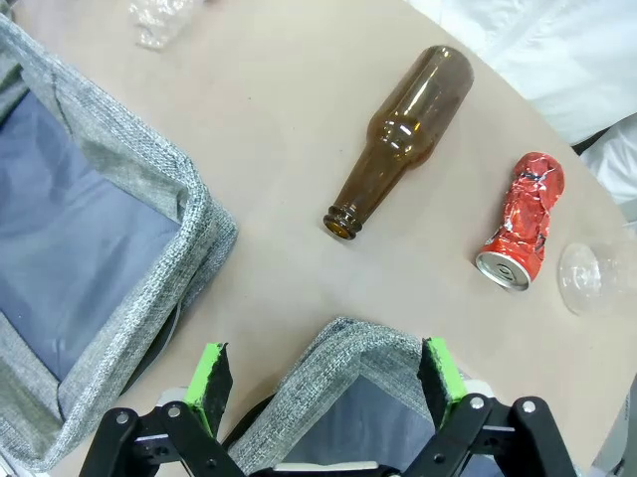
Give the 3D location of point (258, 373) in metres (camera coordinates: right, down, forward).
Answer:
(-0.045, 0.095, 0.255)

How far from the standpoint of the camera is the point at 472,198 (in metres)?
0.304

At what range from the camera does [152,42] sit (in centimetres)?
27.8

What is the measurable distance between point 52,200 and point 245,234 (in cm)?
17.1

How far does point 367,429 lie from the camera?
0.819ft

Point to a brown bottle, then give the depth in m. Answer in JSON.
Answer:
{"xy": [403, 139], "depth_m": 0.253}

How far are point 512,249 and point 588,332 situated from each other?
17.5 centimetres

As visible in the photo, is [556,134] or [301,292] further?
[556,134]

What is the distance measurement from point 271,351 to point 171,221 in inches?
4.86

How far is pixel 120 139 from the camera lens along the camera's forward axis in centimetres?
16.2

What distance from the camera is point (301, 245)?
27.3 centimetres

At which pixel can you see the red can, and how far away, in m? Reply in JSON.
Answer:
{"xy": [523, 222], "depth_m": 0.272}

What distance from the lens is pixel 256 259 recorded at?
0.875ft

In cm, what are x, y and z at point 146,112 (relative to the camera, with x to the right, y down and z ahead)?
(-14.7, -11.3, 26.9)

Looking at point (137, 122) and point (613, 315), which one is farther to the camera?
point (613, 315)

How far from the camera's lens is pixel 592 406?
0.984 ft

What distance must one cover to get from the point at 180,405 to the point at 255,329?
0.168 metres

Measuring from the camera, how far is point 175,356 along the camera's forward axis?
0.246 metres
